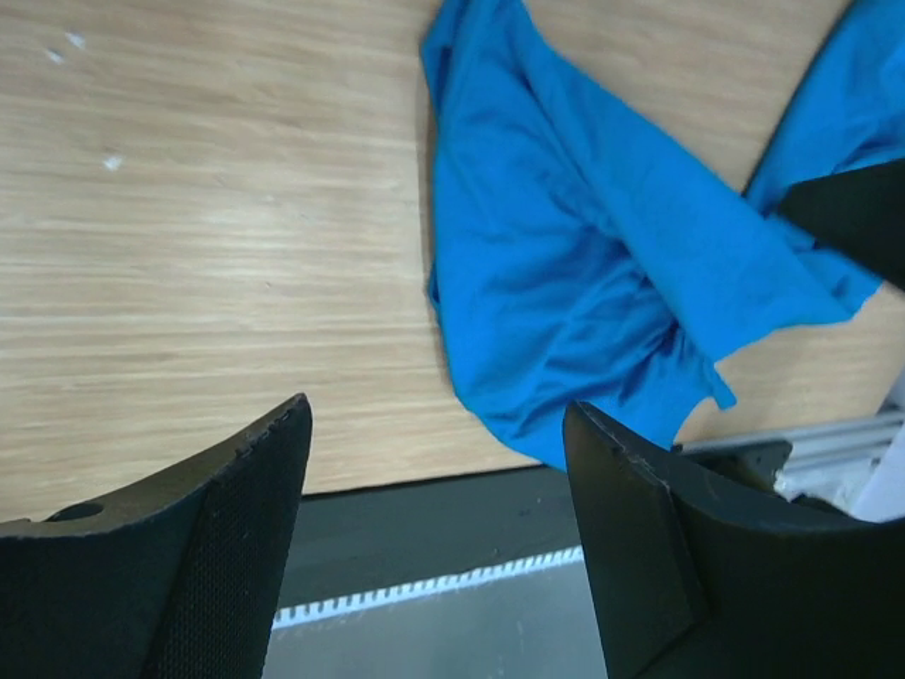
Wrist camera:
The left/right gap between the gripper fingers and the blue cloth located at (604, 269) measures 103 millimetres to the right.
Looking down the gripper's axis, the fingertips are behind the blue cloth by 186 millimetres.
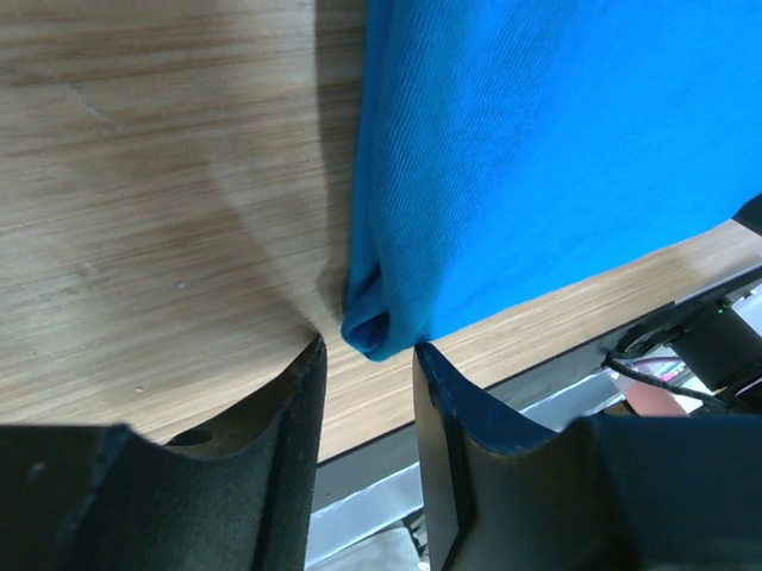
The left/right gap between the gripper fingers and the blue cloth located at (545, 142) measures 40 millimetres to the right.
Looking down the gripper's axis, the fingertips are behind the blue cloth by 9 millimetres.
